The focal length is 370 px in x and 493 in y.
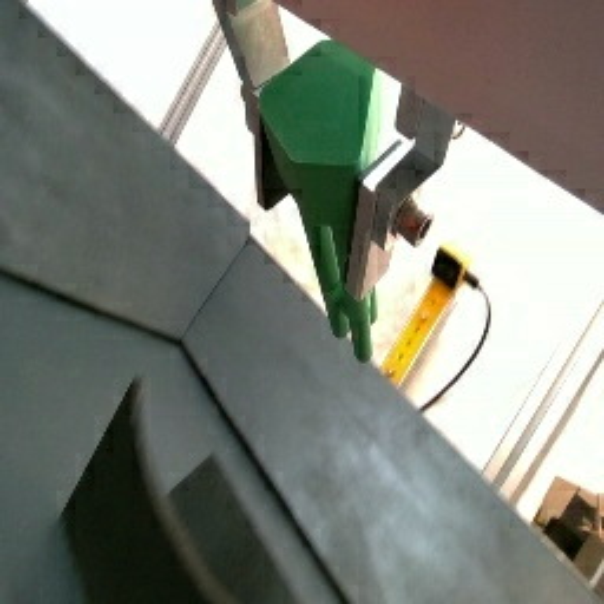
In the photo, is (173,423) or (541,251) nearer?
(173,423)

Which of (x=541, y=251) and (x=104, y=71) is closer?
(x=541, y=251)

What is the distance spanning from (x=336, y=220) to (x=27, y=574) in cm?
19.2

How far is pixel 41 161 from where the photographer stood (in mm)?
363

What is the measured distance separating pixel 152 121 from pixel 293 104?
1.02m

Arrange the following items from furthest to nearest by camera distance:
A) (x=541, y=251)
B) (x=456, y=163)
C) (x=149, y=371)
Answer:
(x=456, y=163) > (x=541, y=251) > (x=149, y=371)

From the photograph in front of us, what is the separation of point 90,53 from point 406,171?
99.4 cm

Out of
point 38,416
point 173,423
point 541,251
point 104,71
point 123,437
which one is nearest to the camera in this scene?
point 123,437

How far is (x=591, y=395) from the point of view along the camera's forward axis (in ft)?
1.49

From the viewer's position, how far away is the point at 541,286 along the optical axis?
0.53 metres

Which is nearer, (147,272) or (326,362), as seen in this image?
(147,272)

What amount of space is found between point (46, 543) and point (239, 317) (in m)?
0.36

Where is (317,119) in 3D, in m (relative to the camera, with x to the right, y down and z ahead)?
(0.007, -0.045, 0.119)

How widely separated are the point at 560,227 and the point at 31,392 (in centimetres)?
65.6

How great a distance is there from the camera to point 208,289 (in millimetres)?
564

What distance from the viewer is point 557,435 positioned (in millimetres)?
454

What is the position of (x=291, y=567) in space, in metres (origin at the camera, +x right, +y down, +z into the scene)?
(-0.003, 0.178, 0.331)

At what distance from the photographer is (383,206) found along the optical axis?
106mm

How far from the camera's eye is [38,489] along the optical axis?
0.692ft

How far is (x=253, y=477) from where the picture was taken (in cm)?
39.8

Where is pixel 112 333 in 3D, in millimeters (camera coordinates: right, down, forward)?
(-200, 24, 402)

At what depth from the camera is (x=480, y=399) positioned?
20.98 inches

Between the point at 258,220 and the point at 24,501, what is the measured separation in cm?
61.4
